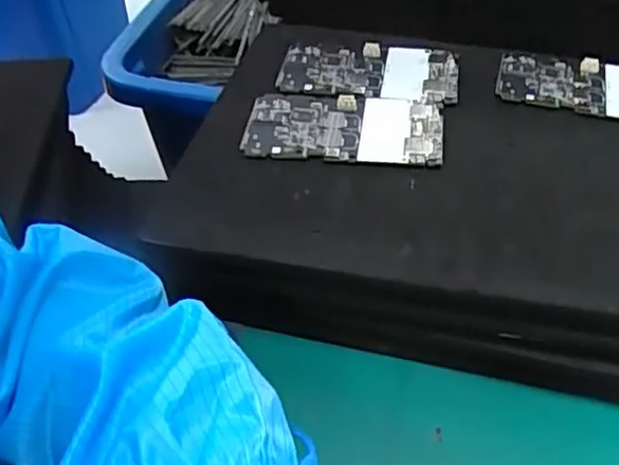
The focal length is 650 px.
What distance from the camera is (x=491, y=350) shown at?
37.4 cm

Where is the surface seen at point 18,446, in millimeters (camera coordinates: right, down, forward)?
(-128, 94, 307)

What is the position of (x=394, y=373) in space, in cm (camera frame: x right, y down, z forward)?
(5.4, 8.9, 41.4)

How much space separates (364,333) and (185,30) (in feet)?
2.000

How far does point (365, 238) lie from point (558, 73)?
0.706ft

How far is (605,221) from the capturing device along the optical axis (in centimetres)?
38.0

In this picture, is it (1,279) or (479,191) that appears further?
(479,191)

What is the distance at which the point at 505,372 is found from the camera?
384 millimetres

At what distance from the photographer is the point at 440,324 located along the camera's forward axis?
14.61 inches

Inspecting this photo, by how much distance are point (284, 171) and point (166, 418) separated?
0.192m

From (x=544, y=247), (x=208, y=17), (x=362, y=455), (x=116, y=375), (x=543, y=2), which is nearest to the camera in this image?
(x=116, y=375)

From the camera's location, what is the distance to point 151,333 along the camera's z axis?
304mm

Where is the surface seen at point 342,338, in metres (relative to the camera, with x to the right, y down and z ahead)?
(0.021, 0.065, 0.408)

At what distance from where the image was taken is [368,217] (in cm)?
38.8

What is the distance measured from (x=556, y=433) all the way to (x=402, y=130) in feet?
0.700

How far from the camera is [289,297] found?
1.274 feet

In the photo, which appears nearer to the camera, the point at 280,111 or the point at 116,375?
the point at 116,375

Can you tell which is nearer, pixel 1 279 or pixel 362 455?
pixel 1 279

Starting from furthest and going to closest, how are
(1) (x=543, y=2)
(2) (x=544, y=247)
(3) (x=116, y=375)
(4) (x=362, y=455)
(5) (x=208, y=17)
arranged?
(5) (x=208, y=17) > (1) (x=543, y=2) > (4) (x=362, y=455) > (2) (x=544, y=247) > (3) (x=116, y=375)

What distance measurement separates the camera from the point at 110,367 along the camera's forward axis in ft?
0.940

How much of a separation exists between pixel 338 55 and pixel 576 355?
0.274m

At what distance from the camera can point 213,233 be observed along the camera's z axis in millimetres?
387

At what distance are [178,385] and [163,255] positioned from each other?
0.412ft
